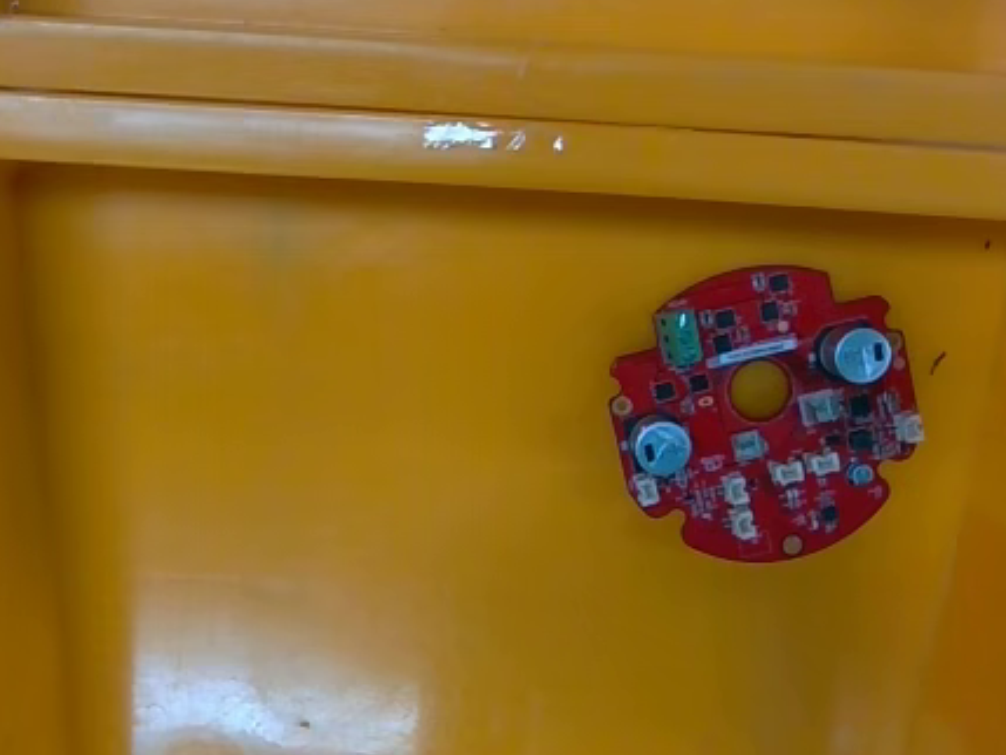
Query: Tell me the width of the circuit board in the real world.
a) 9.1 centimetres
b) 2.9 centimetres
c) 6.2 centimetres
d) 4.3 centimetres
Result: a) 9.1 centimetres
